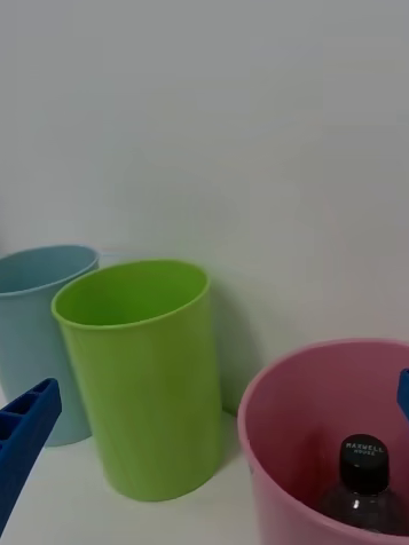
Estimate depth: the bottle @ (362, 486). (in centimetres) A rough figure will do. 28
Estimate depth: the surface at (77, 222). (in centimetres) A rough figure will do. 71
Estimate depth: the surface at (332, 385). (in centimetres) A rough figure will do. 34
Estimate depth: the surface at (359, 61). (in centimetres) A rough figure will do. 33
